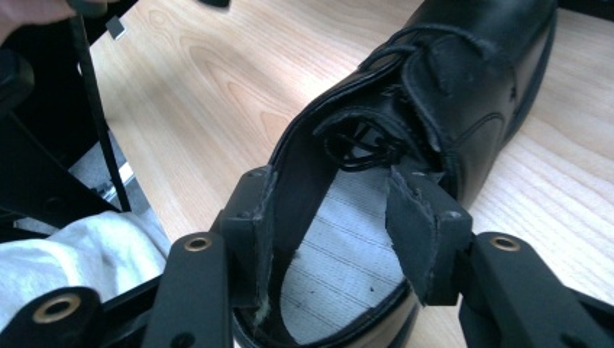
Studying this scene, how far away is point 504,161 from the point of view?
18.7 centimetres

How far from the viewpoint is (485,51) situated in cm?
13.7

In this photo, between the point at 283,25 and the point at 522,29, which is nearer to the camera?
the point at 522,29

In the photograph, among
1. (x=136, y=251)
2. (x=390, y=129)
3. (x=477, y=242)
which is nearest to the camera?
(x=477, y=242)

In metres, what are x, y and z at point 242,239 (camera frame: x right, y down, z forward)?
(-0.015, 0.015, 0.073)

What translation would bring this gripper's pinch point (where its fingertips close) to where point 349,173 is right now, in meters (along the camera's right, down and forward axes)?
(0.022, -0.007, 0.107)

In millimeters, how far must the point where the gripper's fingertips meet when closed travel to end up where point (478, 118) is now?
72

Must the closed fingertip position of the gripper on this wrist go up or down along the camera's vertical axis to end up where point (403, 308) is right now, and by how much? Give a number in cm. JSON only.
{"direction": "down", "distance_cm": 4.9}

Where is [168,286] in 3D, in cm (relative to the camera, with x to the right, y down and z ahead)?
(-2.5, 2.1, 5.7)

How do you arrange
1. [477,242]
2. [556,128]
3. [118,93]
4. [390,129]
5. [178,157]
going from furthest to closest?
[118,93], [178,157], [556,128], [390,129], [477,242]

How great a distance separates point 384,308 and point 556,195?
124 mm

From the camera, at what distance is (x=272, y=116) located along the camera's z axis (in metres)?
0.266

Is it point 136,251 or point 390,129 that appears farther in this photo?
point 136,251

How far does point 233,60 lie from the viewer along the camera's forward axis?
31.4 centimetres

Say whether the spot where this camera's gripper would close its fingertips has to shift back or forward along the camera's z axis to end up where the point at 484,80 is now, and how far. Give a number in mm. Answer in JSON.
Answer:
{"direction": "forward", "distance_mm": 22}

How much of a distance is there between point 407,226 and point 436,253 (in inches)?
0.56

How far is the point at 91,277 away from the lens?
23.7cm

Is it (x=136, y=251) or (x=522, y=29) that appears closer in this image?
(x=522, y=29)

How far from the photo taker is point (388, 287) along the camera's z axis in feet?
0.602

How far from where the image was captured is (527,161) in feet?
0.600

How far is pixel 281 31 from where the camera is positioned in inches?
12.01

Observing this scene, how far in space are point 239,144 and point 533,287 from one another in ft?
0.778

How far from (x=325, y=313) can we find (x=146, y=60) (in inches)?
13.67

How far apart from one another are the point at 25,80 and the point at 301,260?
292mm

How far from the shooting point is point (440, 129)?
0.115 metres

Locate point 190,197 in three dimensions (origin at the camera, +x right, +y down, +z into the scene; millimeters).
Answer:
(-97, 20, 264)

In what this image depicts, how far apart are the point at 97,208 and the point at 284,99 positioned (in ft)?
1.070
